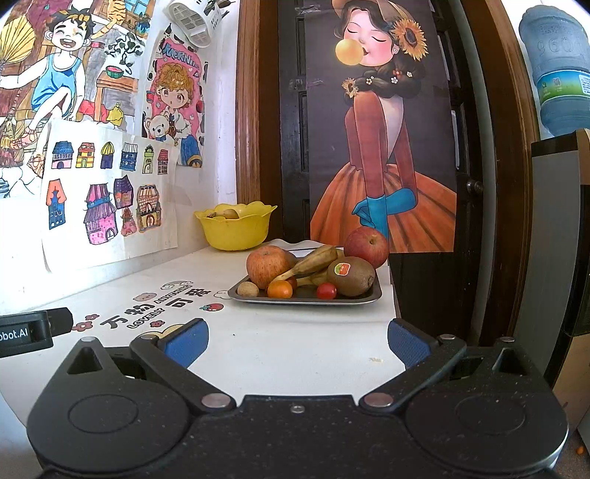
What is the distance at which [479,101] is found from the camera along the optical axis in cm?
90.2

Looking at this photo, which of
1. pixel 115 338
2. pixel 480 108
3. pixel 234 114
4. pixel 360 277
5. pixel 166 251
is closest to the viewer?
pixel 115 338

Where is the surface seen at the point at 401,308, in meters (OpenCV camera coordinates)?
(0.454, 0.290, 1.093)

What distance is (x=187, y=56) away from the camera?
2.076ft

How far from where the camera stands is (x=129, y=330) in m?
0.270

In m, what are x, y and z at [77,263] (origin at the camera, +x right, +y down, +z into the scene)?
(-0.377, 0.035, 0.371)

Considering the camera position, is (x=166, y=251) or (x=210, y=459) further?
(x=166, y=251)

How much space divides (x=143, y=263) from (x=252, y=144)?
1.601 feet

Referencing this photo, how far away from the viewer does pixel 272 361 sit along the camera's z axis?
0.228 meters

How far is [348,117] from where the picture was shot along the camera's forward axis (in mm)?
991

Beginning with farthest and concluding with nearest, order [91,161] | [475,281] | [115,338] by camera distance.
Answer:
[475,281] > [91,161] > [115,338]

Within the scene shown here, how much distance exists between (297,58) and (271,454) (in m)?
1.218

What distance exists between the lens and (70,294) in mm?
359

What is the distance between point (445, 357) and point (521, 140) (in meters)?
0.932

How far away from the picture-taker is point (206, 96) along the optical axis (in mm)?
759

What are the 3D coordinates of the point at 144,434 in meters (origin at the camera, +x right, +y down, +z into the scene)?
(-0.030, 0.037, 0.038)

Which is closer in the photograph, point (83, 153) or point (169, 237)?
point (83, 153)

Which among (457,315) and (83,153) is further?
(457,315)

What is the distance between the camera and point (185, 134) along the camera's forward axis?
0.682m

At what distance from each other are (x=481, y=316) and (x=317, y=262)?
102.7 centimetres

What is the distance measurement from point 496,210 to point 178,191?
110.2cm

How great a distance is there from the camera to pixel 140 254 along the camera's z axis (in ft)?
1.758

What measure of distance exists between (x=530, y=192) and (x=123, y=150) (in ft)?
3.501
